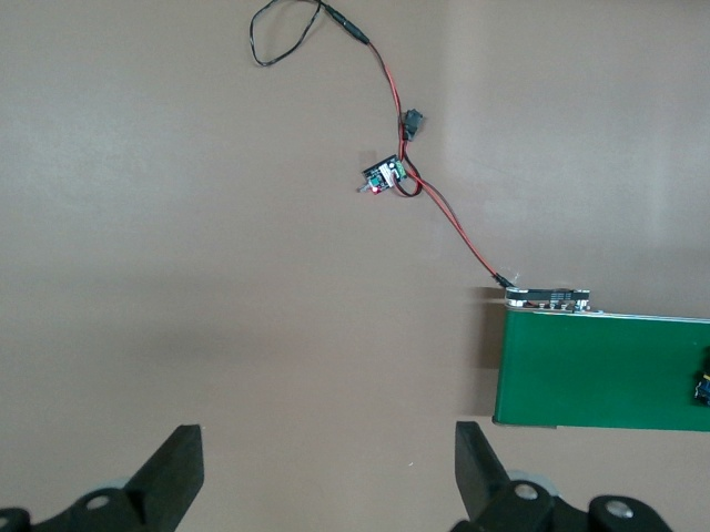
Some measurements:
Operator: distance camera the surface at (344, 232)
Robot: The depth is 23.0 in.
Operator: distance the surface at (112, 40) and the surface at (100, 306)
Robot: 13.7 in or so.
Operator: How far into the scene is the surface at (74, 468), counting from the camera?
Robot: Roughly 24.1 in.
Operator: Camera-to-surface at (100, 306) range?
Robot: That's 23.0 in.
